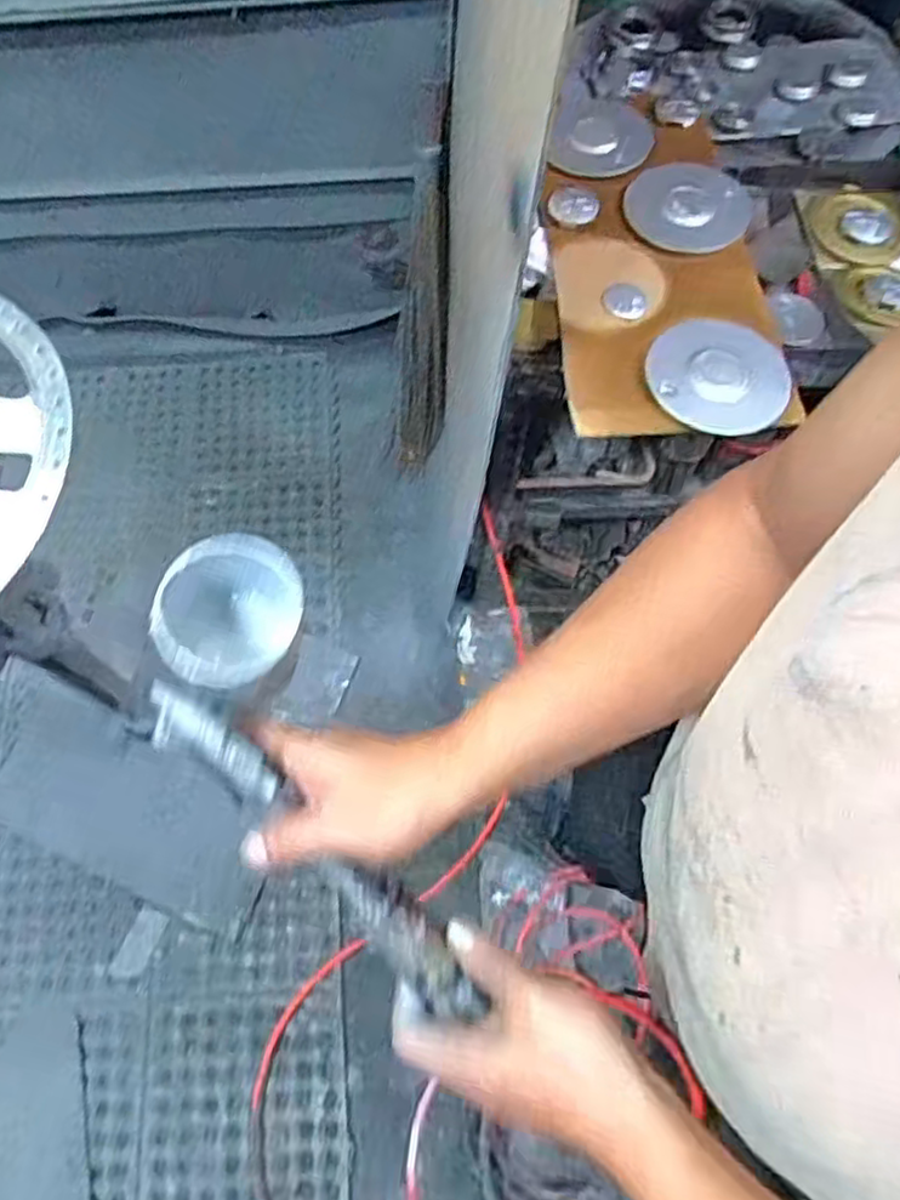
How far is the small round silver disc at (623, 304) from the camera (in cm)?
92.5
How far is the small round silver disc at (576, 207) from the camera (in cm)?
98.5
